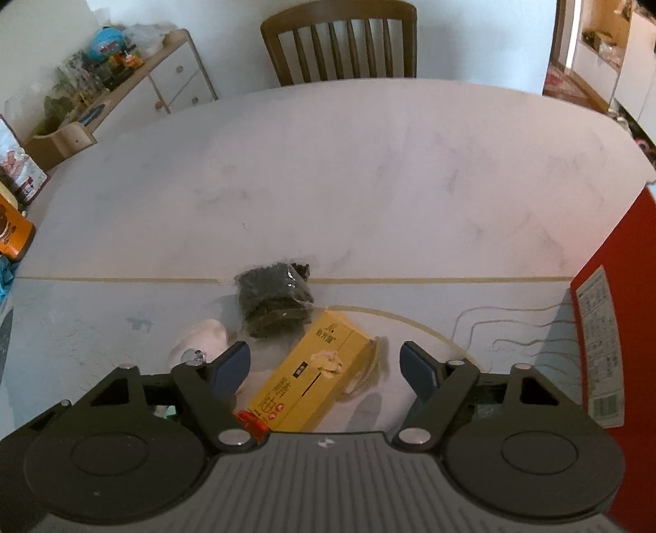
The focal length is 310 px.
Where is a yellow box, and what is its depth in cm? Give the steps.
Position in the image: (331, 354)
Opposite edges: (287, 355), (337, 397)
Size in the image = √((337 - 287)² + (397 - 355)²) = 65 px
Actual size ≈ 3.6 cm
Depth = focal length × actual size / size in the image = 310 × 3.6 / 65 = 17.2 cm
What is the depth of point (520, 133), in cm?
26.1
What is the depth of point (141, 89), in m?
0.609
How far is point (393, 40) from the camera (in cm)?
71.1
